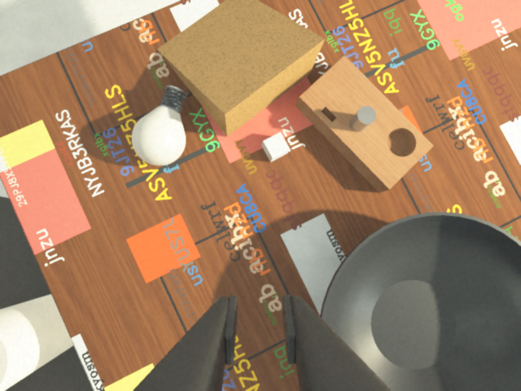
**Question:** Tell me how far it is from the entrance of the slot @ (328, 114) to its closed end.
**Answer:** 13 millimetres.

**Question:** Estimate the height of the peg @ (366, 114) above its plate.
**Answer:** 32 millimetres.

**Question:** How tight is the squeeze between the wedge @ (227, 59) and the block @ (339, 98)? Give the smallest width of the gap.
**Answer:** 17 millimetres.

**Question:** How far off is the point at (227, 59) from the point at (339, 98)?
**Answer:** 135 millimetres.

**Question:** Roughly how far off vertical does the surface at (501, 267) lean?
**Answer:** 41 degrees.

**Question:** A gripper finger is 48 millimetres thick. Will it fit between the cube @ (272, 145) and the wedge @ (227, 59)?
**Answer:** No.

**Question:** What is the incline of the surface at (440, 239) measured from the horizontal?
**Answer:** 41 degrees.

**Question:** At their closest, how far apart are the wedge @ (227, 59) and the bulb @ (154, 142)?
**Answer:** 10 millimetres.

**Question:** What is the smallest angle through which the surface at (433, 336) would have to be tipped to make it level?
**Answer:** 0 degrees.

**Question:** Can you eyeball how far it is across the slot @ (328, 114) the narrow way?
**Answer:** 8 millimetres.

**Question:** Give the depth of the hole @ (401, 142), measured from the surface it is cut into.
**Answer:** 18 millimetres.

